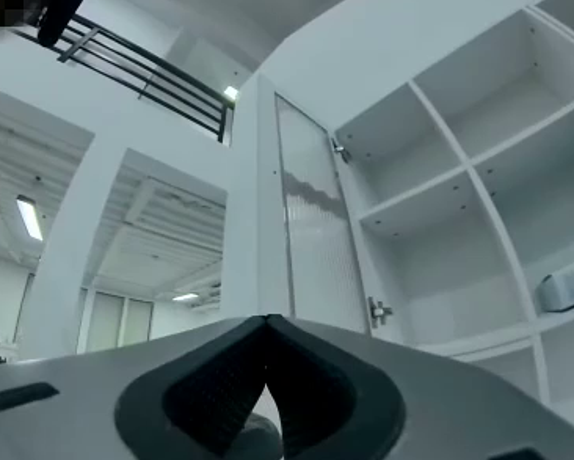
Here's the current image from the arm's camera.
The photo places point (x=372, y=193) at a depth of 775 mm.
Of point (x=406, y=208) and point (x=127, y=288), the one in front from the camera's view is point (x=406, y=208).
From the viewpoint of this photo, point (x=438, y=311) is 587 mm away.
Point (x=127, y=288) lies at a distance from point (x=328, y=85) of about 6032 mm.
